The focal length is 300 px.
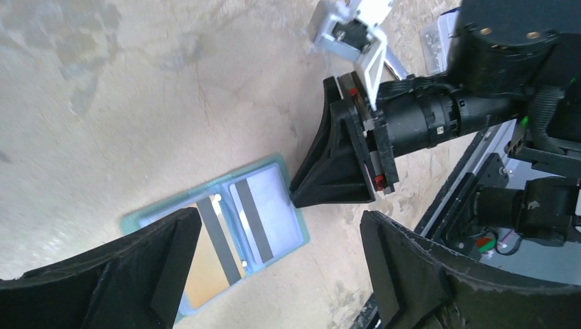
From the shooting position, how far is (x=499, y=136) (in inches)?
21.02

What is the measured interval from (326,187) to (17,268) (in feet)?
0.802

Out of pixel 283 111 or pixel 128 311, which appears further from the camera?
pixel 283 111

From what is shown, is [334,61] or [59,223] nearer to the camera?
[59,223]

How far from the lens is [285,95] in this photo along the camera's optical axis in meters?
0.316

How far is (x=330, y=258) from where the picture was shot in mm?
351

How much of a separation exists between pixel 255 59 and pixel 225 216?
0.159m

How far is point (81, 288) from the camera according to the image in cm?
6.5

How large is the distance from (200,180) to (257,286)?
125 millimetres

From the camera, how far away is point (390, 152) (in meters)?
0.233

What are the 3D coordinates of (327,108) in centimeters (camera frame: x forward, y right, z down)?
(26.1, 2.9, -5.0)

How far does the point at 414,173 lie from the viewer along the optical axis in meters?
0.424

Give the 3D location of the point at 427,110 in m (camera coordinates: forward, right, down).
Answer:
(0.226, 0.103, -0.043)

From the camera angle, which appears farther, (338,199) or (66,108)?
(338,199)

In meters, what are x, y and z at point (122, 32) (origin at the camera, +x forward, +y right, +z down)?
(0.239, -0.141, -0.109)

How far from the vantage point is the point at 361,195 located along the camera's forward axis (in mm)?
276

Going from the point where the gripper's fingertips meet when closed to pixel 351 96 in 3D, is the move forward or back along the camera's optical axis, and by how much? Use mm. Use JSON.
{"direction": "forward", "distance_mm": 77}

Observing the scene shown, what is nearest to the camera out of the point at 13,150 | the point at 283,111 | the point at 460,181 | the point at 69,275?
the point at 69,275

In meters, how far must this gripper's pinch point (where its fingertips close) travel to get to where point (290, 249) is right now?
0.186

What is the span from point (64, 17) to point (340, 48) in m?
0.207

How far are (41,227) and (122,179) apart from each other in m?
0.063

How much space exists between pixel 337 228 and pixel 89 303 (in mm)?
307

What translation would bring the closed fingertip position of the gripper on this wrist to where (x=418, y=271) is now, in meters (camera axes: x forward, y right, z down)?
(-0.066, 0.042, 0.005)

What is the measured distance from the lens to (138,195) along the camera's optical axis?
0.248 metres

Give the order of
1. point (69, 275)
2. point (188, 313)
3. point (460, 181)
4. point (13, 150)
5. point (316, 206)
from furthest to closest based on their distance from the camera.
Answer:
point (460, 181) → point (316, 206) → point (188, 313) → point (13, 150) → point (69, 275)

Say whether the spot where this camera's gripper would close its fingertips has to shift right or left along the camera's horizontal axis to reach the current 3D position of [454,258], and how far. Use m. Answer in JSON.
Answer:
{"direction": "right", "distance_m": 0.053}

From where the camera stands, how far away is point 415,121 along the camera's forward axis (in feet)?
0.751
